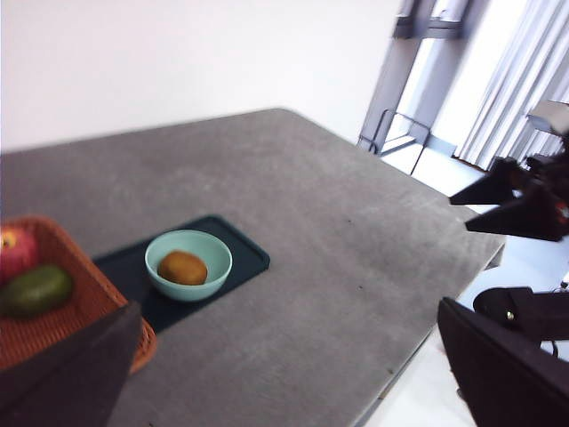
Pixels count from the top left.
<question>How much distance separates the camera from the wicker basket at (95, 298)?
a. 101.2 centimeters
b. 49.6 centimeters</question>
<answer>b</answer>
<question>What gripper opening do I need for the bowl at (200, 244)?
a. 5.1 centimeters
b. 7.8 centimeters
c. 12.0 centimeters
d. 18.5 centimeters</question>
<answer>c</answer>
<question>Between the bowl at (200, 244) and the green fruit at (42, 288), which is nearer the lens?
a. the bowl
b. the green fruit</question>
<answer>b</answer>
